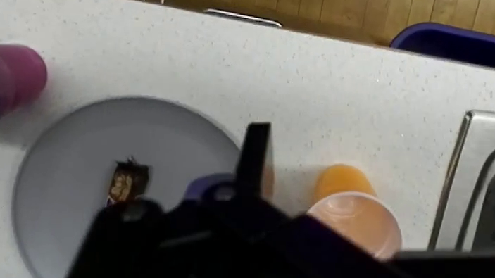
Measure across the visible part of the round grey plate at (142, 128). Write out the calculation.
True size ~ 23.4 cm
Edges: (16, 236), (193, 112)
Size in the image = sqrt((193 - 16)**2 + (236 - 112)**2) = 216 px
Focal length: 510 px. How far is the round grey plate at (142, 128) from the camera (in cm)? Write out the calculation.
Depth = focal length * true size / size in the image = 510 * 23.4 / 216 = 55.2 cm
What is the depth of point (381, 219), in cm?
47.7
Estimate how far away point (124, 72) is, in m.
0.53
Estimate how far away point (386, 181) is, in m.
0.55
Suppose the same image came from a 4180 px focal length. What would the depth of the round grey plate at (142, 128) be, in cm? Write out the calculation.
Depth = focal length * true size / size in the image = 4180 * 23.4 / 216 = 452.8 cm
